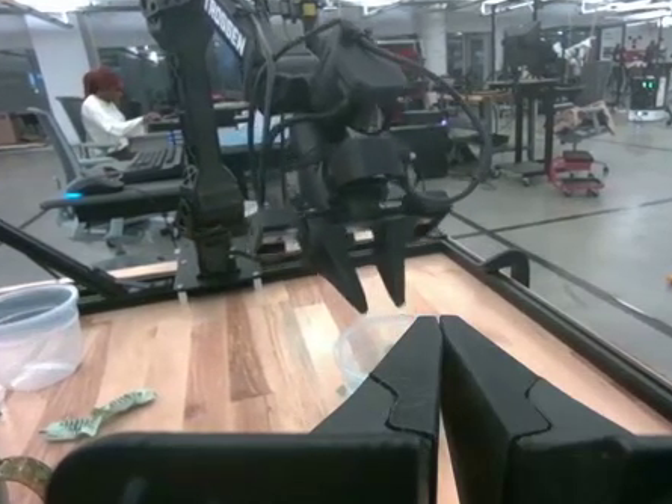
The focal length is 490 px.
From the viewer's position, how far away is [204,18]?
587 mm

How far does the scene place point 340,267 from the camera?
1.352 feet

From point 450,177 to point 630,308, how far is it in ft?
9.135

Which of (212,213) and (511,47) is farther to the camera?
(511,47)

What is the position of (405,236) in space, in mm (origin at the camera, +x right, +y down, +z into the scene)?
(63, -14, 436)

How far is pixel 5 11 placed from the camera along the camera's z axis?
466.1cm

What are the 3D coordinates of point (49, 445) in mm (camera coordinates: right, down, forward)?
(-254, 173, 467)

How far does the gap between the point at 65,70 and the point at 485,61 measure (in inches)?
158.89

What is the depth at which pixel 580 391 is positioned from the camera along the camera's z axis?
17.46 inches

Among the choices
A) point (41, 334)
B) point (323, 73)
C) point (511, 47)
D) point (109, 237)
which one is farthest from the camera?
point (511, 47)

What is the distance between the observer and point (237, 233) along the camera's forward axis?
0.768m

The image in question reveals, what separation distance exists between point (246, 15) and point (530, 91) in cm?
453.2

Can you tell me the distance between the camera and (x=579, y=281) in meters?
2.588

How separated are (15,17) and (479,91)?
14.236 ft

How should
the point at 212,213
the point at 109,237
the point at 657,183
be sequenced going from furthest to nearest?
the point at 657,183 > the point at 109,237 > the point at 212,213

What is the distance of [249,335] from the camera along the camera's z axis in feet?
2.040

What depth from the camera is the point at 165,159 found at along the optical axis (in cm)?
141.1

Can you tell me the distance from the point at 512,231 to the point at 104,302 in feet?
10.275

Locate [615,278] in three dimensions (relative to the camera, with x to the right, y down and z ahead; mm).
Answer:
(1558, 148, 2572)

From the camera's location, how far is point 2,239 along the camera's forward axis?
2.247 ft

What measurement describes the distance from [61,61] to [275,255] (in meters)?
4.987

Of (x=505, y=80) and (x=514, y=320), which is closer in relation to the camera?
(x=514, y=320)

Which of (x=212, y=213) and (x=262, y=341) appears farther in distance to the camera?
(x=212, y=213)
